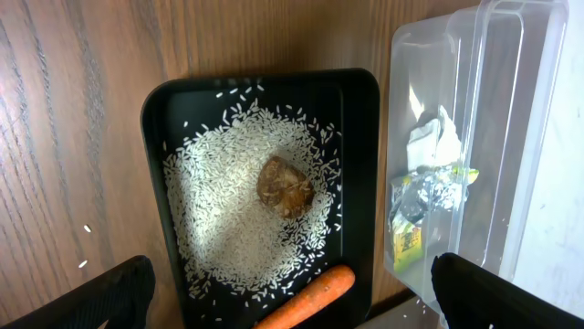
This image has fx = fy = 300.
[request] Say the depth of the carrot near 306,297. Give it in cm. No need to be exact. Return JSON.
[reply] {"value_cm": 31}
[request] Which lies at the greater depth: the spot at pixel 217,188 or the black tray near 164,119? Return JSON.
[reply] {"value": "spot at pixel 217,188"}
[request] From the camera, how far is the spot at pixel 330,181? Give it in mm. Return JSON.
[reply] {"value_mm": 303}
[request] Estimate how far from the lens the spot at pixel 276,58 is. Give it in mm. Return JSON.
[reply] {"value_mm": 244}
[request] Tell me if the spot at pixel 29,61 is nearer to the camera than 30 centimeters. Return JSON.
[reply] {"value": true}
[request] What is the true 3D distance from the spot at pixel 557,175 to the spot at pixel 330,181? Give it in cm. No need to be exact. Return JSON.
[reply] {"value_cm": 42}
